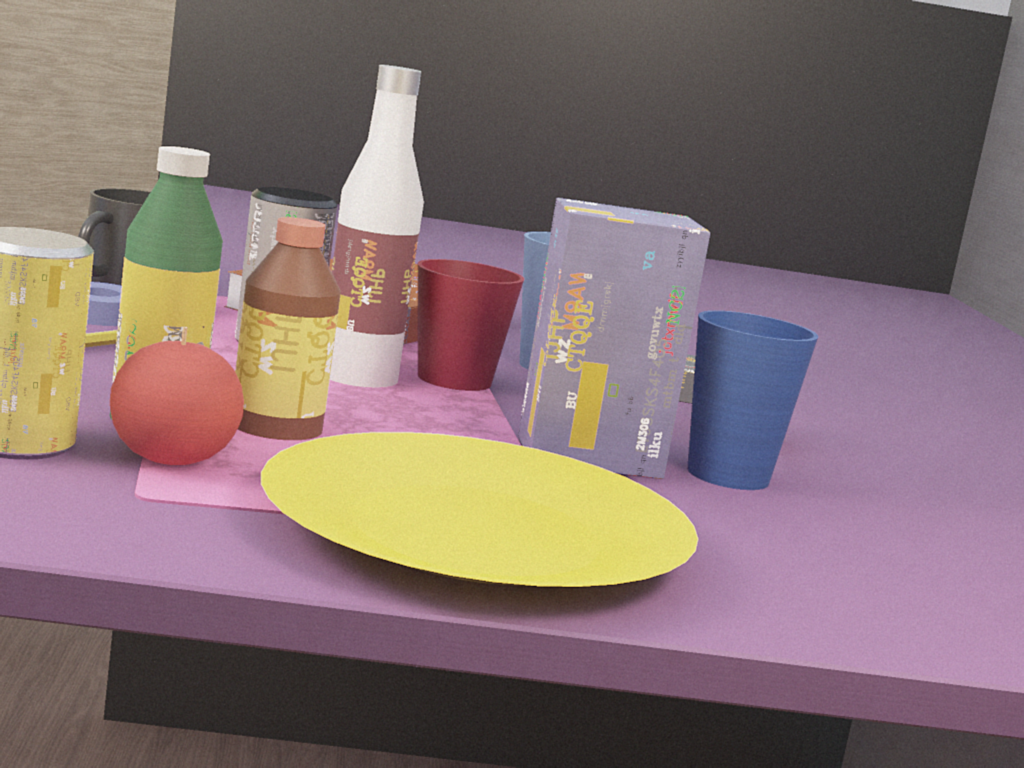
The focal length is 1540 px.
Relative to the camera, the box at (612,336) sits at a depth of 0.99 m.
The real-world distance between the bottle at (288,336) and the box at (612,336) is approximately 0.21 m.
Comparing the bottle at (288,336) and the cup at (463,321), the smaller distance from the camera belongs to the bottle.
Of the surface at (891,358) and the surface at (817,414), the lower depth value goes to the surface at (817,414).
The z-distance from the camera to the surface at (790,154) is 2.05 m.
